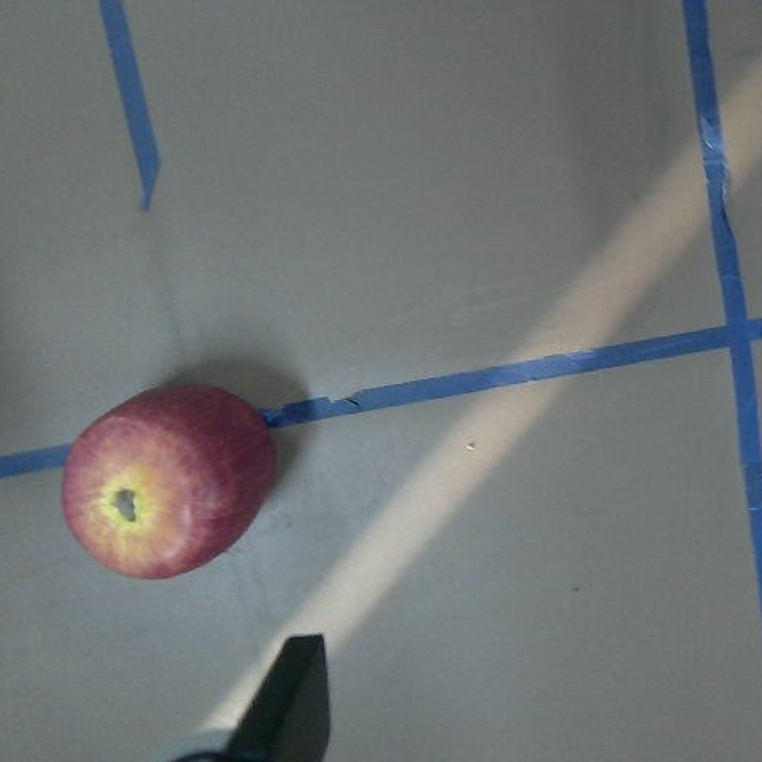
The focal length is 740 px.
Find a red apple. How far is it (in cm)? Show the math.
Position in the image: (169, 475)
Opposite edges: (120, 405), (219, 553)
Size in the image = √((219 - 120)² + (553 - 405)²) = 178 px
True size ≈ 6.8 cm
Depth = focal length · true size / size in the image = 740 · 6.8 / 178 = 28.3 cm
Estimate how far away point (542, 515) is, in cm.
34.9
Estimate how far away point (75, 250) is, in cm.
32.1
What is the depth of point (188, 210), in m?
0.32
